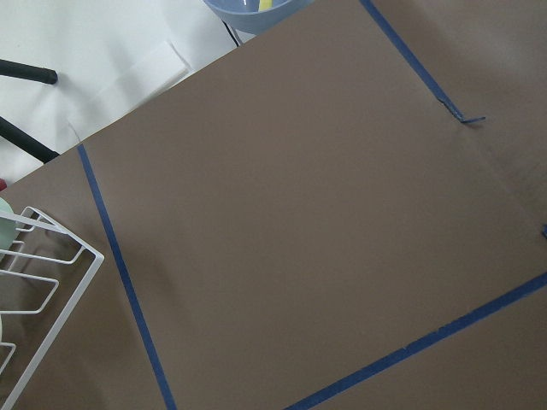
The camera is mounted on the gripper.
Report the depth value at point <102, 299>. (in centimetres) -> 44.7 cm
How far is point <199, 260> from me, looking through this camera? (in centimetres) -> 43.3 cm
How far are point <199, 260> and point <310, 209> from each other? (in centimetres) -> 13.3 cm
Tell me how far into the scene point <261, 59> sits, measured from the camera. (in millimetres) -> 482 mm
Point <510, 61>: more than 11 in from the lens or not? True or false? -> true
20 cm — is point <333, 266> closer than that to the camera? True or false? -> false
